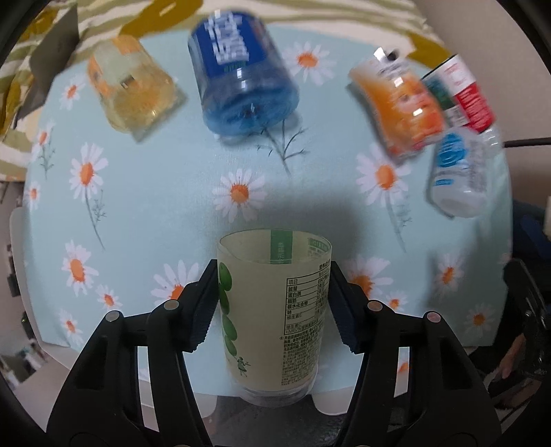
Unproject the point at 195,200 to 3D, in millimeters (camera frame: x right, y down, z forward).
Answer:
(-62, -8, 158)

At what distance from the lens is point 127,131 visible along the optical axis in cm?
15.1

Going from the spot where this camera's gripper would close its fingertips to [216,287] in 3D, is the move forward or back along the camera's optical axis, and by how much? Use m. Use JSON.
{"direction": "back", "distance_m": 0.029}

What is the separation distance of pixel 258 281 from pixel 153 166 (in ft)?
0.45

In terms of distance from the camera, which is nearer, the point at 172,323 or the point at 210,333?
the point at 172,323

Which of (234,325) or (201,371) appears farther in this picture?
(201,371)

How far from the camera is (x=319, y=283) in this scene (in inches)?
3.35

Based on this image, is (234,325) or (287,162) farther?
(287,162)

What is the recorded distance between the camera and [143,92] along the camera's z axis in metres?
0.11

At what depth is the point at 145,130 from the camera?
0.15 metres

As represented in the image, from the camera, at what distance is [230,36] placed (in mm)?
98

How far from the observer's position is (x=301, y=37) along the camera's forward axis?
16.3 cm

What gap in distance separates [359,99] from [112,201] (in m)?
0.25

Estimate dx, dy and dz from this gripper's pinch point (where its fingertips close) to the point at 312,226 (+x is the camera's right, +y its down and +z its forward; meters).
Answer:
(0.031, -0.022, 0.036)

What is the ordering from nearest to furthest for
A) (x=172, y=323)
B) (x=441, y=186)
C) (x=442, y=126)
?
(x=172, y=323) → (x=442, y=126) → (x=441, y=186)

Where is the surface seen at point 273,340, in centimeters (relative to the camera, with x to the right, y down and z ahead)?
(0.0, 5.8, 8.1)

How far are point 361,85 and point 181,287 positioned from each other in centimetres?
22.6

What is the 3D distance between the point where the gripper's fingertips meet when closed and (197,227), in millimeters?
69

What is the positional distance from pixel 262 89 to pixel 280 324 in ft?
0.40

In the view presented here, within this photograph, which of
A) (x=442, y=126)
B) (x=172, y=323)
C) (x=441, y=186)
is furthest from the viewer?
(x=441, y=186)

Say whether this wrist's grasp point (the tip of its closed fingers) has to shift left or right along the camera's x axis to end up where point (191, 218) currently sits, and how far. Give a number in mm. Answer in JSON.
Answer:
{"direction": "left", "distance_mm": 64}

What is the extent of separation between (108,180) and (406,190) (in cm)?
28.0

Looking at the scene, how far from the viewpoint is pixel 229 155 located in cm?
16.0

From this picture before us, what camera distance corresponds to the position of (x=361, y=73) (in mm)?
134

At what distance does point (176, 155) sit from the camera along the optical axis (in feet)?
0.51

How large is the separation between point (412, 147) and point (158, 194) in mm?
204

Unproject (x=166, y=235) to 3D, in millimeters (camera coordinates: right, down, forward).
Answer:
(-87, 20, 156)
